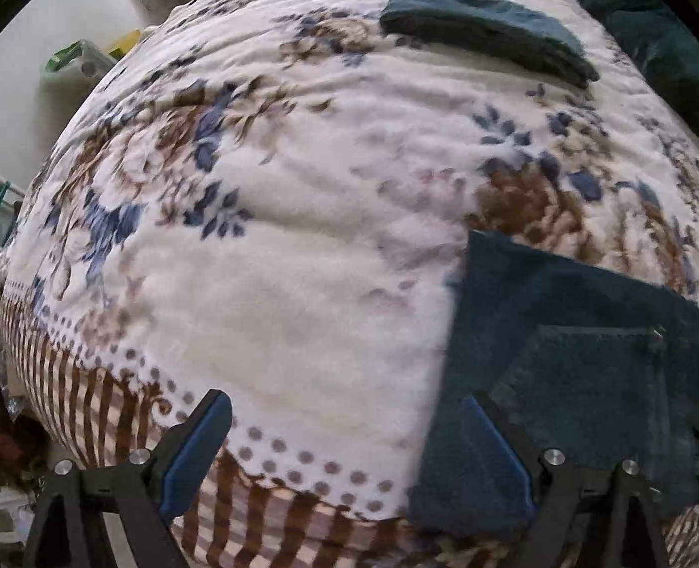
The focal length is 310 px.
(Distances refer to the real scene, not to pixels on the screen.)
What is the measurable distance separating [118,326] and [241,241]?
5.85 inches

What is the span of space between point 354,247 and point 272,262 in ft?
0.204

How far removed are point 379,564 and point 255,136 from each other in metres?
0.380

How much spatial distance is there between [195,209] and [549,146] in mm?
354

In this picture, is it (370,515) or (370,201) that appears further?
(370,201)

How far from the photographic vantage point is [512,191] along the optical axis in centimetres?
23.0

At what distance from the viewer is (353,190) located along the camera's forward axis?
0.772 ft

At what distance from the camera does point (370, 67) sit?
10.90 inches

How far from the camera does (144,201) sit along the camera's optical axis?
0.875ft

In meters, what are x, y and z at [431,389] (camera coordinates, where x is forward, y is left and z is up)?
(0.190, -0.055, -0.069)

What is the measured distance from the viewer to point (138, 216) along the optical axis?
26.2cm

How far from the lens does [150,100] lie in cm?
31.4

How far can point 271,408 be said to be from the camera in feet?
0.632

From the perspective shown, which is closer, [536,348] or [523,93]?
[536,348]

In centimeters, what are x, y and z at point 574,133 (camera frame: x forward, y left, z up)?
(24.8, -25.6, 17.8)

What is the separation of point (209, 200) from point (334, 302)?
151 mm

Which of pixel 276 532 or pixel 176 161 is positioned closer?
pixel 276 532

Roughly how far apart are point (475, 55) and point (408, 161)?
0.223 metres

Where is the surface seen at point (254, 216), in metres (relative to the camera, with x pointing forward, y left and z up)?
(0.238, 0.078, 0.056)

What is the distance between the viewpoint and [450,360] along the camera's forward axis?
193mm

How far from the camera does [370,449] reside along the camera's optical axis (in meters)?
0.180
